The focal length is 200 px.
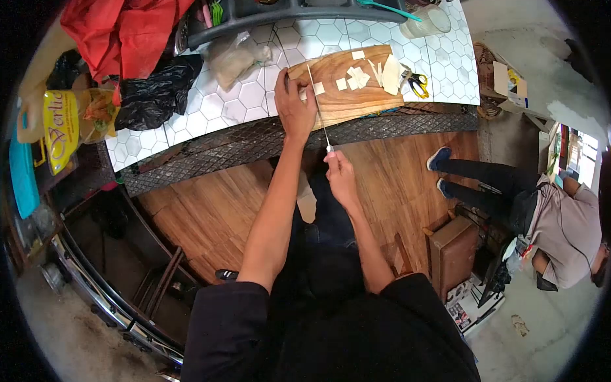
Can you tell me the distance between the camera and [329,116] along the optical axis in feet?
1.424

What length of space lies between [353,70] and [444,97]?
314 mm

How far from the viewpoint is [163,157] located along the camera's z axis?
1.458 ft

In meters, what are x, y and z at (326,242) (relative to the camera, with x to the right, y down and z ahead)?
(0.059, 0.146, 0.551)

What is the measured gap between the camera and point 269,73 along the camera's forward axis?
0.400m

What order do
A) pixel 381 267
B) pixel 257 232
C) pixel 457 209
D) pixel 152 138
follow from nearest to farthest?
1. pixel 257 232
2. pixel 381 267
3. pixel 152 138
4. pixel 457 209

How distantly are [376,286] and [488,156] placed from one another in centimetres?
191.1

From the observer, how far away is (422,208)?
4.997 ft

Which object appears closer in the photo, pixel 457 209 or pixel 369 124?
pixel 369 124

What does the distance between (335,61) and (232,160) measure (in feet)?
1.127

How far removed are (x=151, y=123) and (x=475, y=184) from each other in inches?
91.18

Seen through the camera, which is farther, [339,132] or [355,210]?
[339,132]

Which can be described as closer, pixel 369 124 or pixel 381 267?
pixel 381 267

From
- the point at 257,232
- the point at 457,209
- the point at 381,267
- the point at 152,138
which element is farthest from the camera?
the point at 457,209

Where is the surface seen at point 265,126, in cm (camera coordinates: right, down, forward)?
(-9.6, -15.5, 45.9)

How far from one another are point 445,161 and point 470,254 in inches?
36.49

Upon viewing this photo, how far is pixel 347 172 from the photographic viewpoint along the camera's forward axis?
40.6 centimetres

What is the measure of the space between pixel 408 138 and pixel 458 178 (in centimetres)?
71.5

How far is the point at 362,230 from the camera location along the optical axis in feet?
1.241

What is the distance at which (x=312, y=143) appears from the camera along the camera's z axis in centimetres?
48.8

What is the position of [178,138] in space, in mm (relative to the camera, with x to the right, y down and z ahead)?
(-327, -135, 428)

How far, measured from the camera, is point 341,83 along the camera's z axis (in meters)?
0.405

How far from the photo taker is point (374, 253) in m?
0.365
